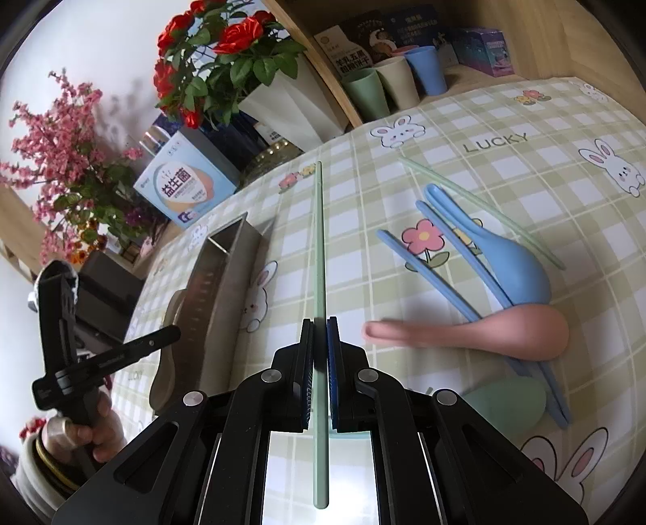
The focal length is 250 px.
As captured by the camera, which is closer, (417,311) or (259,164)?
(417,311)

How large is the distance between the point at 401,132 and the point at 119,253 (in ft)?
4.641

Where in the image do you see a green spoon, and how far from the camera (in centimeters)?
[505,408], 9.9 centimeters

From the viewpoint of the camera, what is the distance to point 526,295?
0.389ft

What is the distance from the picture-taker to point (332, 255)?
25.0 cm

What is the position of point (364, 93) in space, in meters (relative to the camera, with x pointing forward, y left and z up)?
(0.360, -0.082, 0.312)

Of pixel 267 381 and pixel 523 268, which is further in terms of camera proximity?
pixel 523 268

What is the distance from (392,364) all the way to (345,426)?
0.107m

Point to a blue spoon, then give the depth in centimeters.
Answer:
[505,259], 13.4 centimeters

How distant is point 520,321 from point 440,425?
100 mm

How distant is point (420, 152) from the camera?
0.267m

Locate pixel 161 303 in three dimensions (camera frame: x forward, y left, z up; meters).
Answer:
(0.447, 0.331, -0.074)

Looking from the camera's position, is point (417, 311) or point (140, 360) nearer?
point (417, 311)

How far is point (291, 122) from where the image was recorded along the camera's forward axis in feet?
1.331

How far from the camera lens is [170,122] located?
0.535 meters

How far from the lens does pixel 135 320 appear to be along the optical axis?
50.9 cm

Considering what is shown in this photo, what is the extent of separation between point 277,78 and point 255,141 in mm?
368

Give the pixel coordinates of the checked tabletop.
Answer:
[525,170]

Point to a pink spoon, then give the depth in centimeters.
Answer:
(485, 335), 12.2 centimeters

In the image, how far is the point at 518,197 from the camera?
0.535ft

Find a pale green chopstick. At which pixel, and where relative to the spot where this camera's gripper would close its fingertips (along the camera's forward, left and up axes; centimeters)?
(320, 283), offset (1.5, 0.0, 2.8)

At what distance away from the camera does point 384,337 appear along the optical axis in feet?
0.548
